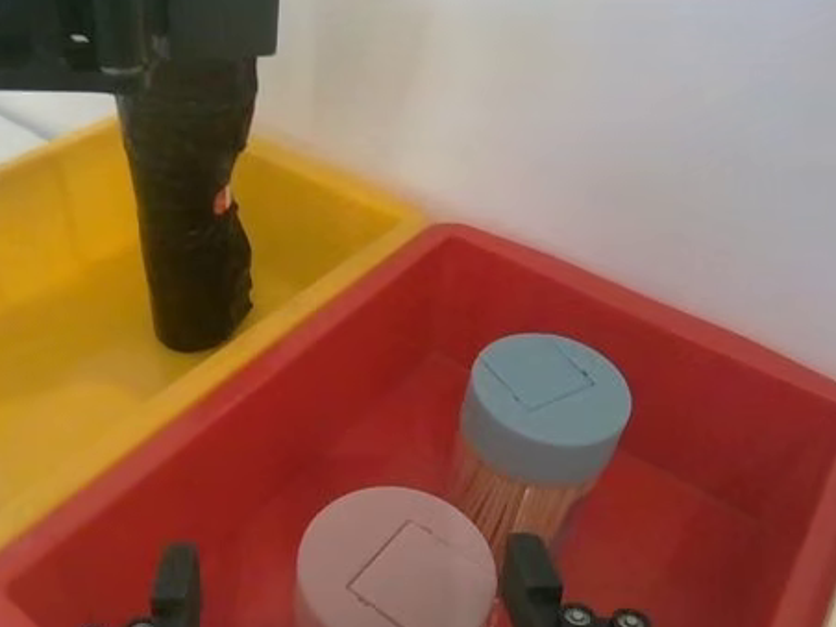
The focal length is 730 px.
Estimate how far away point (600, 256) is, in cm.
30.0
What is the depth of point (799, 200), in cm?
24.4
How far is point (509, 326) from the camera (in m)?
0.316
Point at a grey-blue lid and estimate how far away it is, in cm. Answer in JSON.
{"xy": [546, 409], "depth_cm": 22.1}
